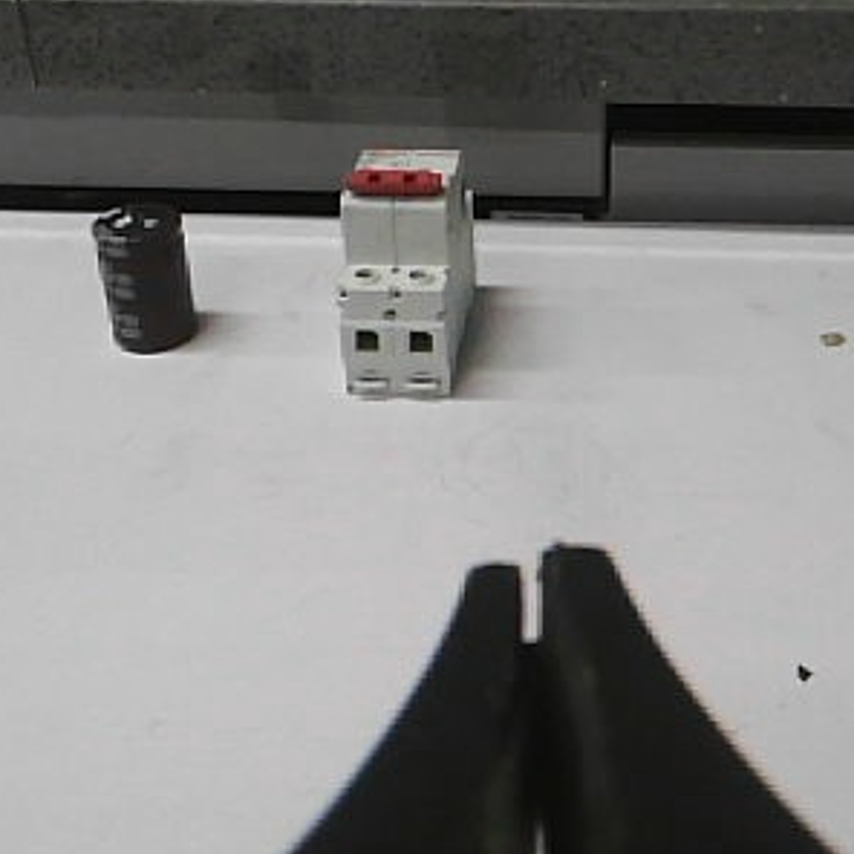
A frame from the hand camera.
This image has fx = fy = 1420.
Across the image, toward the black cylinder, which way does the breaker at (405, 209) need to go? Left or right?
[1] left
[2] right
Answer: [1] left
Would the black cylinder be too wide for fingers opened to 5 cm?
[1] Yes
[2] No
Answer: [2] No
